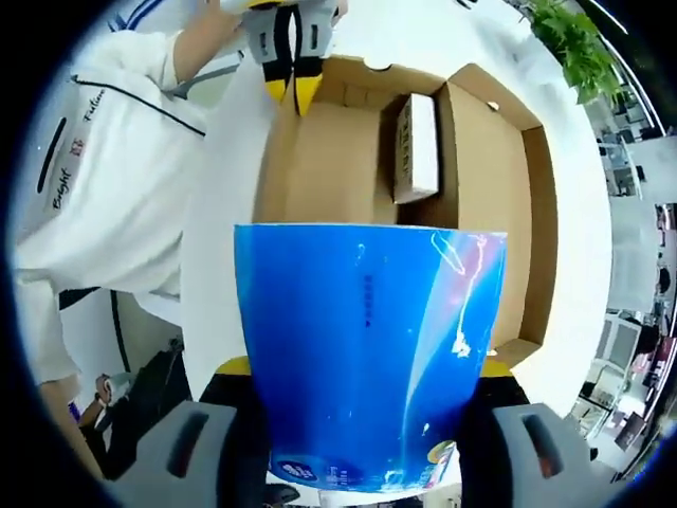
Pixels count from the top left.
The distance between the lens and the point at (330, 130) is 24cm.
Between the point at (227, 130) and the point at (272, 149), the one more in the foreground is the point at (272, 149).
Of the two, the point at (297, 277) and the point at (383, 180), the farther is the point at (383, 180).
